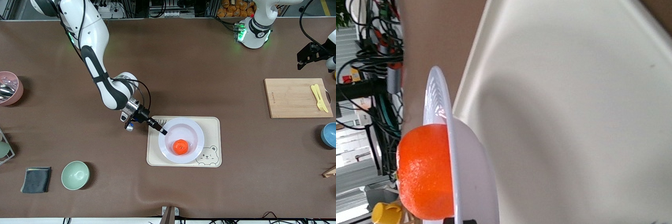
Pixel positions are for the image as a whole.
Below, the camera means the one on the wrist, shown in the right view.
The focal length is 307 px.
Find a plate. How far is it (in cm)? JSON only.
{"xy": [467, 192], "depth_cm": 16.3}
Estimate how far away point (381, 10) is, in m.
0.604
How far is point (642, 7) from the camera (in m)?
0.129
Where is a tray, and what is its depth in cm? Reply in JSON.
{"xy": [570, 114], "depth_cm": 19.1}
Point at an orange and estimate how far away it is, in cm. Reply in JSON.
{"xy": [424, 171], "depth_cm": 18.6}
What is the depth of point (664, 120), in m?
0.135
